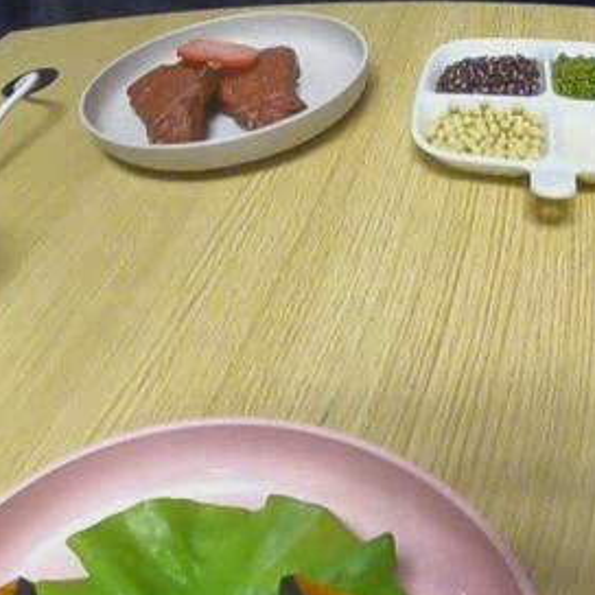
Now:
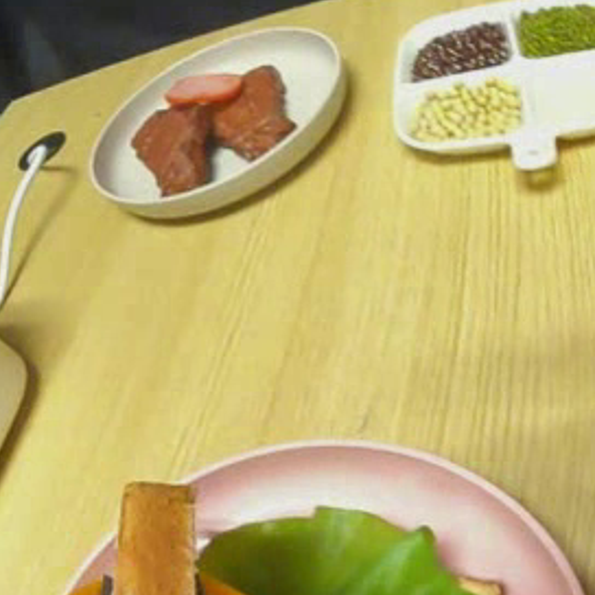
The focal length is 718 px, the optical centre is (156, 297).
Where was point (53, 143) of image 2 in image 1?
[44, 77]
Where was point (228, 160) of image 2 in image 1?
[227, 126]
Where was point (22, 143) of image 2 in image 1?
[11, 71]
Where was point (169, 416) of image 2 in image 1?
[110, 368]
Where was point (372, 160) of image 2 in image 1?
[378, 158]
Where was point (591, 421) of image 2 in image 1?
[564, 456]
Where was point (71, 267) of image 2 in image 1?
[35, 198]
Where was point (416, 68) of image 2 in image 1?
[443, 81]
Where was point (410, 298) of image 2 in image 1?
[394, 298]
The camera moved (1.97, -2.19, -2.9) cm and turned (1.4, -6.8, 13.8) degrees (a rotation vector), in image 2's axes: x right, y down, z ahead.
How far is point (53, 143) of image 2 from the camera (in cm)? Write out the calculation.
Match in image 1: (44, 77)
Lens distortion: too large to triangulate
Estimated depth ≈ 66.3 cm
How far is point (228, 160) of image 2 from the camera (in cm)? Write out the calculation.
Match in image 1: (227, 126)
Lens distortion: too large to triangulate
Estimated depth ≈ 46.8 cm
